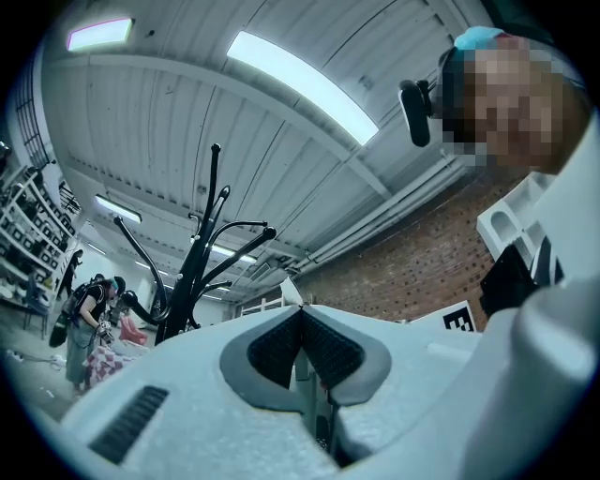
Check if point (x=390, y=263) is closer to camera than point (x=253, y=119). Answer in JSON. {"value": false}
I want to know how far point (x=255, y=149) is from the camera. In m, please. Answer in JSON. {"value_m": 1.36}
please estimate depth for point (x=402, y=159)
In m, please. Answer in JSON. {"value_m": 1.40}
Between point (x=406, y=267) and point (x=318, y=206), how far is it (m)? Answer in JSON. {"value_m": 1.44}
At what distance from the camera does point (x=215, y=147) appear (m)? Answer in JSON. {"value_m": 0.26}
